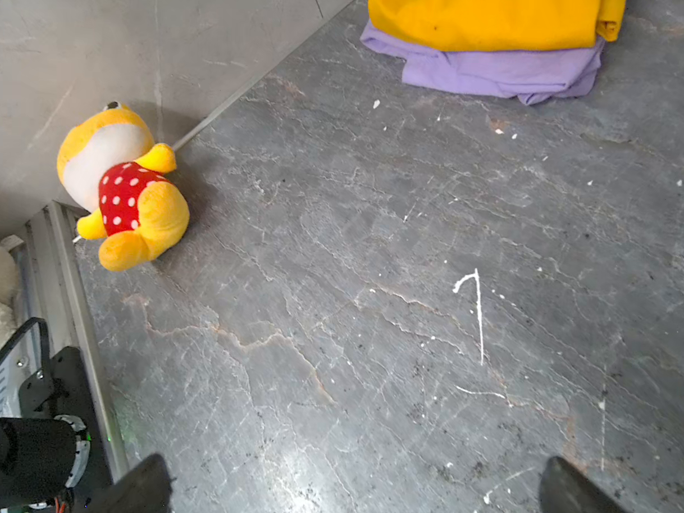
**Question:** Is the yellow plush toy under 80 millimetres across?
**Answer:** no

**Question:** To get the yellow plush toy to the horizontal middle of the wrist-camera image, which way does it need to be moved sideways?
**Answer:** right

